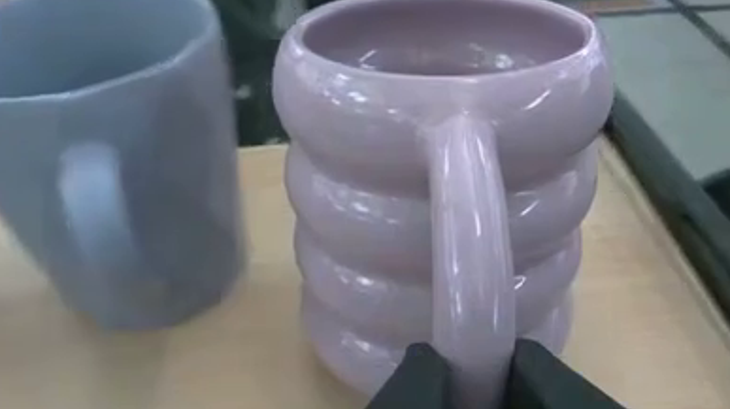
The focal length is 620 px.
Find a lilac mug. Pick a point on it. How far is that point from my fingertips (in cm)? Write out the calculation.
Where the fingertips would meet: pixel (464, 365), depth ~ 10.9 cm
Lilac mug: pixel (442, 85), depth ~ 11.2 cm
Forward = object depth - fingertip depth = 11.2 - 10.9 = 0.3 cm
Right of the fingertips ~ -0.4 cm
Down from the fingertips ~ -5.0 cm
Total distance = sqrt(forward**2 + right**2 + down**2) = sqrt(0.3**2 + (-0.4)**2 + (-5.0)**2) = 5.0 cm
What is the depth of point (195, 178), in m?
0.20
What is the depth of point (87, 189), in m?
0.15
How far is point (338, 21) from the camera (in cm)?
15.2
